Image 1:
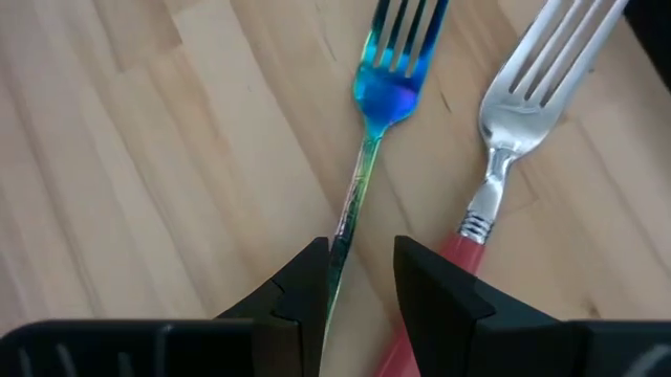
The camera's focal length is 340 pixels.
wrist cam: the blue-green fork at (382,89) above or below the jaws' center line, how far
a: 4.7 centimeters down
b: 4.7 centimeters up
b
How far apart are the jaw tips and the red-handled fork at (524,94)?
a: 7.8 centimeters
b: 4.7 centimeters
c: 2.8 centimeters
a
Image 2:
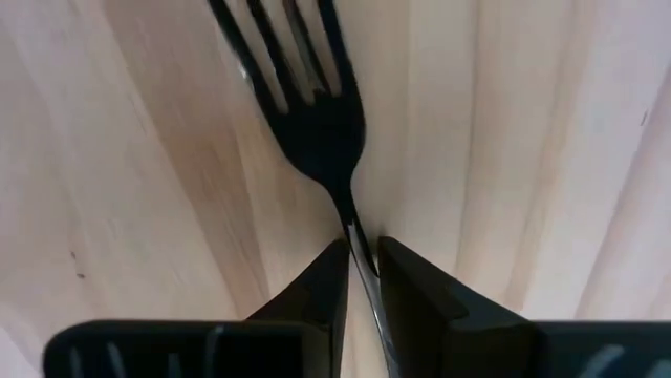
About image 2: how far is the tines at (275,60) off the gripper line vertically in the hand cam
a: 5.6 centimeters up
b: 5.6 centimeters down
a
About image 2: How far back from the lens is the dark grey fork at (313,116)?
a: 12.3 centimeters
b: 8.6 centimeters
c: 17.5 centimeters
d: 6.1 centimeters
b
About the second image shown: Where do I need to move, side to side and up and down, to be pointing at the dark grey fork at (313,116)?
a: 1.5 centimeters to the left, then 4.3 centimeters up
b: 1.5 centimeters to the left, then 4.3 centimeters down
a
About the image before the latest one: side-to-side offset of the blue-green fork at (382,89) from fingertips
0.7 centimeters to the right
